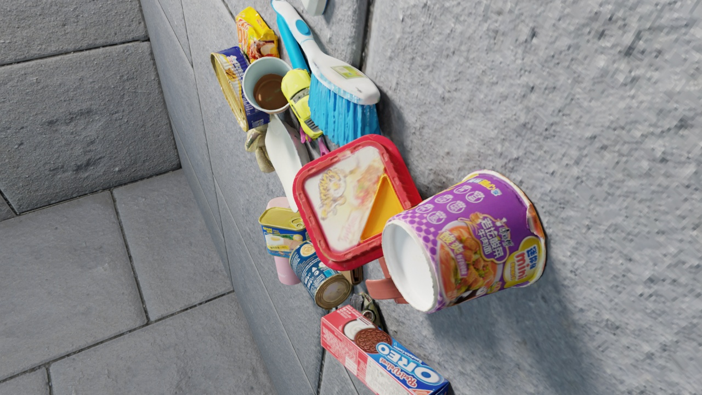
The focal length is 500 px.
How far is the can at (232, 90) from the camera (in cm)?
86.7
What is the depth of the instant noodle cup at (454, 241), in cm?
42.8
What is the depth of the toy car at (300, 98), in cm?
69.2
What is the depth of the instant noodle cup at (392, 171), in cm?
53.4
